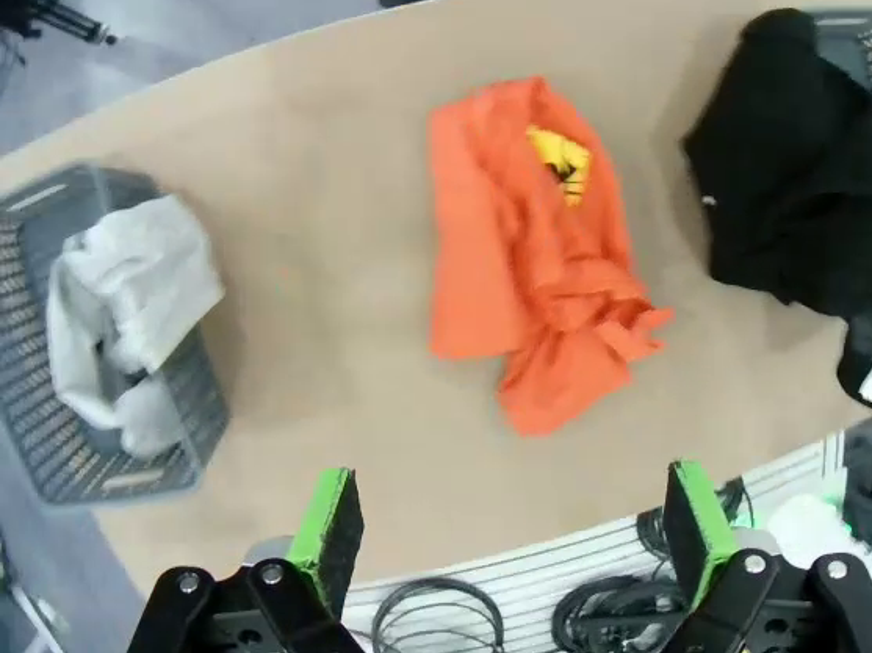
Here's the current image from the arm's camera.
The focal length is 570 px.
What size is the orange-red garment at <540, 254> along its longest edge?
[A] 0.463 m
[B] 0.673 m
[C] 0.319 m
[C]

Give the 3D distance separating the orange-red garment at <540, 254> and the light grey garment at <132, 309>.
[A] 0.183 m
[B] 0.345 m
[B]

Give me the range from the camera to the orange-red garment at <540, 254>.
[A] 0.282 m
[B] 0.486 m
[B]

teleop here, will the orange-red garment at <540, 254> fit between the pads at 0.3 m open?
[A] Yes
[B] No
[A]

